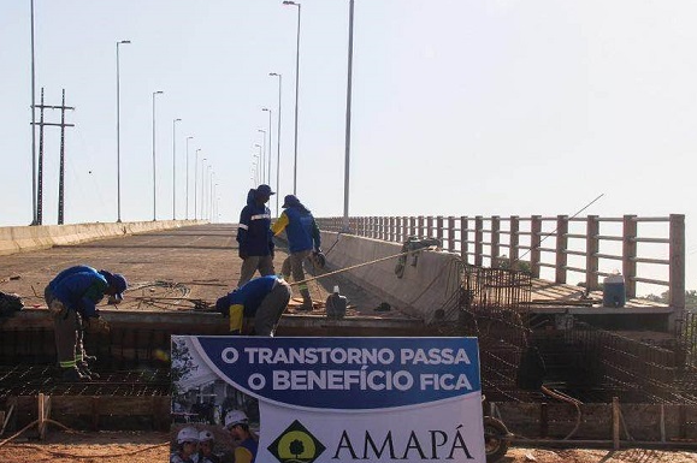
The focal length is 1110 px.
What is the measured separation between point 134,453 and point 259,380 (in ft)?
8.57

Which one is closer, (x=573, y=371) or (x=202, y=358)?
(x=202, y=358)

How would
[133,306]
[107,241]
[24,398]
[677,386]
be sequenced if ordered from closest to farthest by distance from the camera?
[24,398] → [677,386] → [133,306] → [107,241]

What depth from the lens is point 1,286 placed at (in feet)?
70.1

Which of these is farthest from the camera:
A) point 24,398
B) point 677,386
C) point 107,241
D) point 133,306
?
point 107,241

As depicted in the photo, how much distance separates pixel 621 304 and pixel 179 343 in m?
9.33

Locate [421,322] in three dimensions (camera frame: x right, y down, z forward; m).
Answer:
(1.03, 1.29, 15.76)

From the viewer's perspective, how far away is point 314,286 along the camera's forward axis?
2365 centimetres

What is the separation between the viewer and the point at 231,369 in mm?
7874

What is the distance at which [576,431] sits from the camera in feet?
35.6

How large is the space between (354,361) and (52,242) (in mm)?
39952

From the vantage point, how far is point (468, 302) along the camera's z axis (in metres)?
15.3

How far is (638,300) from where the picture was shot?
17046 mm

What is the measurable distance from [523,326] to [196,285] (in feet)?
33.5

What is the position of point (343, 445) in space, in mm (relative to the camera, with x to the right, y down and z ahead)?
(-35, 1508, 7815)

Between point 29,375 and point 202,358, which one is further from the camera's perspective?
point 29,375

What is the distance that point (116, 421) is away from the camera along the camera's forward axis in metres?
11.0

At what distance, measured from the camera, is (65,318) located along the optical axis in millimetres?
12960

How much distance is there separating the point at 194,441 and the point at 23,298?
11.7m

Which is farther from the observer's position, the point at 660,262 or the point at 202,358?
the point at 660,262

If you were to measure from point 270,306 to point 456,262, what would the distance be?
4300mm

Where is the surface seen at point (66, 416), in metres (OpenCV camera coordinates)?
(-2.81, 1.85, 10.93)

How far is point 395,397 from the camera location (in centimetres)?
795
